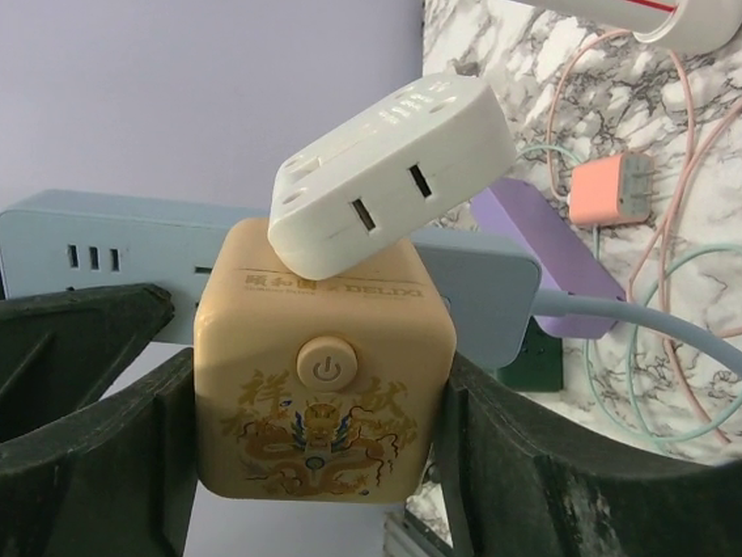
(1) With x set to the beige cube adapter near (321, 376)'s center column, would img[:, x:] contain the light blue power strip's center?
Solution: no
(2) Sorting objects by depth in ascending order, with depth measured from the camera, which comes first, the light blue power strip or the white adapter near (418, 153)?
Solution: the white adapter
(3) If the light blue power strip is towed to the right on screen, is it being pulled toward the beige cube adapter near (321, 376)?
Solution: yes
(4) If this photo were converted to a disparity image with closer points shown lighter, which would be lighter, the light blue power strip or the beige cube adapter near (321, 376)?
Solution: the beige cube adapter
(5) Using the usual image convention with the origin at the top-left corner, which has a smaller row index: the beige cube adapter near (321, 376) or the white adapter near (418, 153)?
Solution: the white adapter
